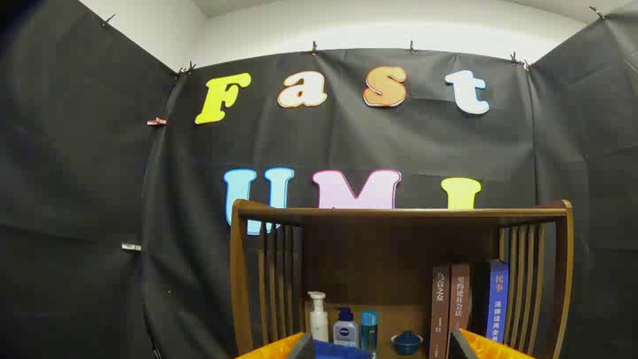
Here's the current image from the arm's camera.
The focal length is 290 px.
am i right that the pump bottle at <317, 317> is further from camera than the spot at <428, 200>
no
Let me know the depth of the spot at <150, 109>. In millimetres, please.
It's roughly 1337 mm from the lens.
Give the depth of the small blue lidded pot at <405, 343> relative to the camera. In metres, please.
It's roughly 0.53 m from the lens.
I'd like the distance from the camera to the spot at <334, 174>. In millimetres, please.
The camera is 1165 mm from the spot at <334, 174>.
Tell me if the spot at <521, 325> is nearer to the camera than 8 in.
no
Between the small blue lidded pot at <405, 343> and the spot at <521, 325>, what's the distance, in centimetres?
They're about 27 cm apart.
